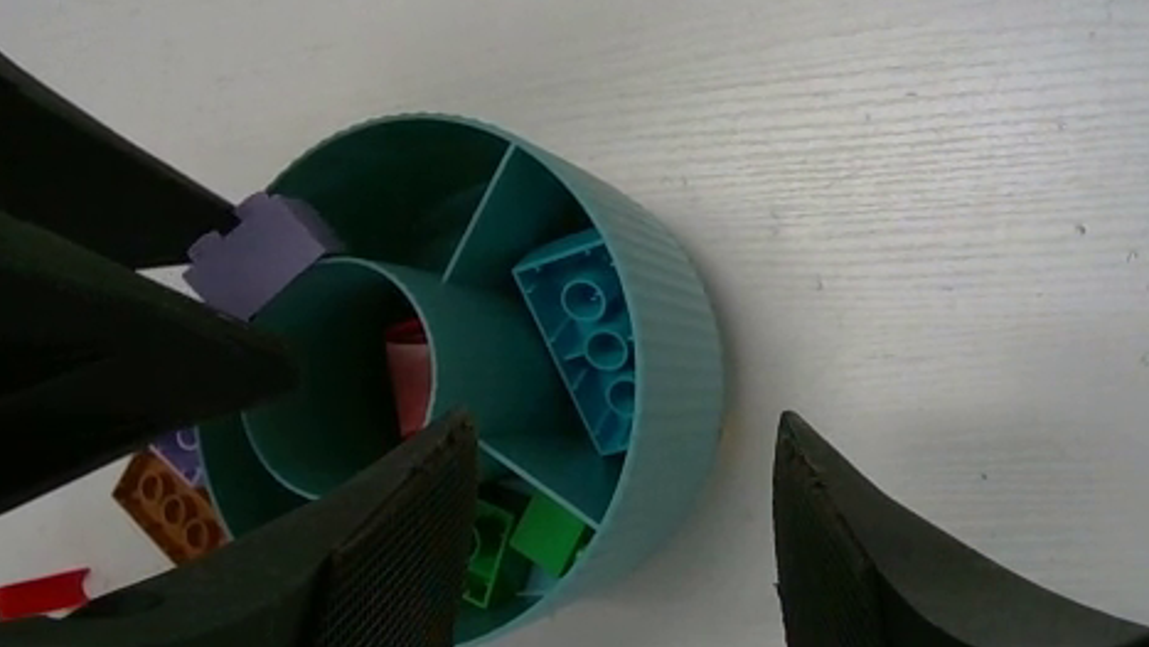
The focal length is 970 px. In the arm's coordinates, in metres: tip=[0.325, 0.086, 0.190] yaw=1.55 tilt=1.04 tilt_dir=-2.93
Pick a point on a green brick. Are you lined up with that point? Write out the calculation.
Green brick: at (490, 549)
Where the gripper would land if it went straight down: (849, 434)
Offset right in the image: about -0.106 m
Offset up in the image: about -0.037 m
Image right, in the arm's axes = (cos(yaw), sin(yaw)) = (cos(1.55), sin(1.55)) = (0.021, 1.000)
Image up, in the arm's axes = (-sin(yaw), cos(yaw)) = (-1.000, 0.021)
Move = offset right * image right + offset up * image up = -0.106 * (0.021, 1.000) + (-0.037) * (-1.000, 0.021) = (0.035, -0.107) m
Goal = tip + move = (0.325, 0.086) + (0.035, -0.107) = (0.360, -0.021) m
Length of the move = sqrt(0.035^2 + (-0.107)^2) = 0.113 m
Lined up (within 0.02 m)? 0.113 >= 0.02, so no
